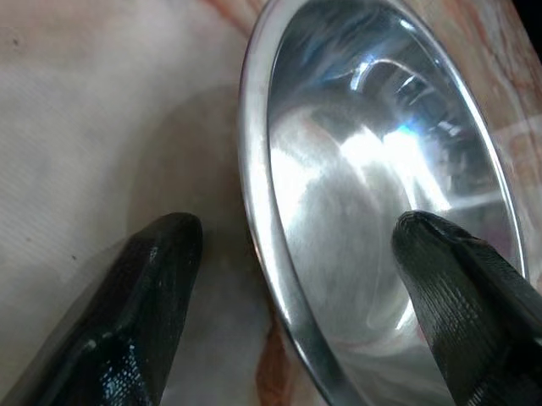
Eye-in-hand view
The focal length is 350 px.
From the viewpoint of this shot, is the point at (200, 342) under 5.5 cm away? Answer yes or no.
No.

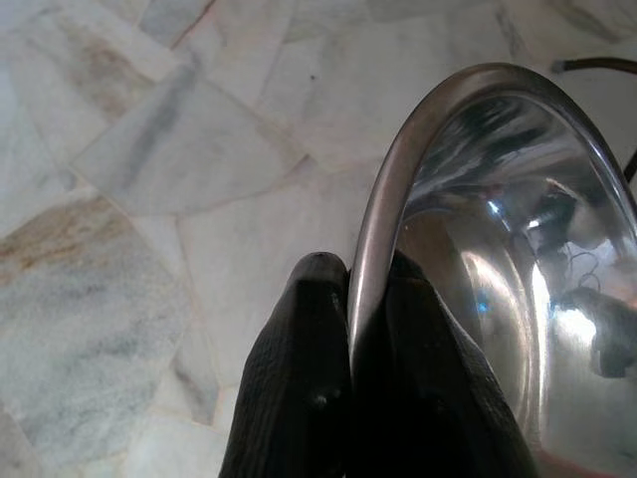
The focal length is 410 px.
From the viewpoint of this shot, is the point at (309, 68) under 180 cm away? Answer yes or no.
Yes.

